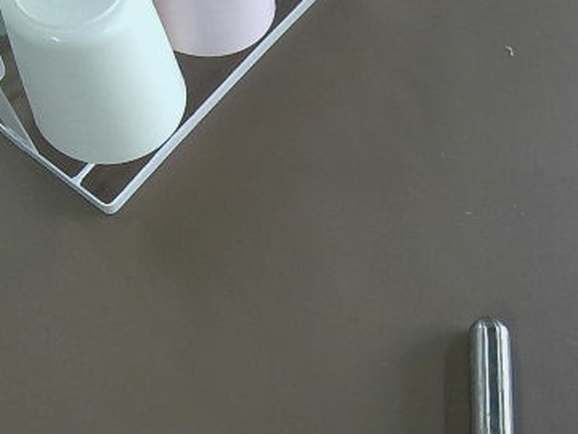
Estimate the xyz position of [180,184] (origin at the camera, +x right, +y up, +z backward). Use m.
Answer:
(-0.065, 0.020, -0.458)

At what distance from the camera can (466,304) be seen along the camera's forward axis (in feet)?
1.48

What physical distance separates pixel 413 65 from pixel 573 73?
11.4 cm

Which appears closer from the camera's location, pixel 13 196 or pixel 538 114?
pixel 13 196

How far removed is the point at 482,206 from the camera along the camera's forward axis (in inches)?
18.62

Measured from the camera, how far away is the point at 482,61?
50.5 centimetres

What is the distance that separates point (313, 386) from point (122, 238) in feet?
0.46

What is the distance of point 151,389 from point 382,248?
0.525 feet

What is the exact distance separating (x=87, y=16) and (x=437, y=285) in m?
0.26

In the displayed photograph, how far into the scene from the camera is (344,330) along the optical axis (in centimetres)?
44.0

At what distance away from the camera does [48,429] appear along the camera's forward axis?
1.337 ft

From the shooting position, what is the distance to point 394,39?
50.4cm

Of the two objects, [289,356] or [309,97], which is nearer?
[289,356]

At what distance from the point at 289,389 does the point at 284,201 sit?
0.374 feet

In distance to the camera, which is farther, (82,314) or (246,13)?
(82,314)

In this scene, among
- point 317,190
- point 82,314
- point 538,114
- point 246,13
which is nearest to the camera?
point 246,13

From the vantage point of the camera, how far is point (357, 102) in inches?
19.17

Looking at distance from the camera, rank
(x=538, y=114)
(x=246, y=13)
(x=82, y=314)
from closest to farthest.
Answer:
(x=246, y=13) → (x=82, y=314) → (x=538, y=114)

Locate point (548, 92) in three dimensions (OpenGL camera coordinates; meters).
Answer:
(0.177, 0.085, -0.504)

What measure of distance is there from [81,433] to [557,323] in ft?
0.94

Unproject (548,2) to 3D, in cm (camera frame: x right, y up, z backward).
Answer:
(18.4, 15.2, -52.6)

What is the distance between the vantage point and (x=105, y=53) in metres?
0.32

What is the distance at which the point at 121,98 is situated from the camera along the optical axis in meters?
0.34
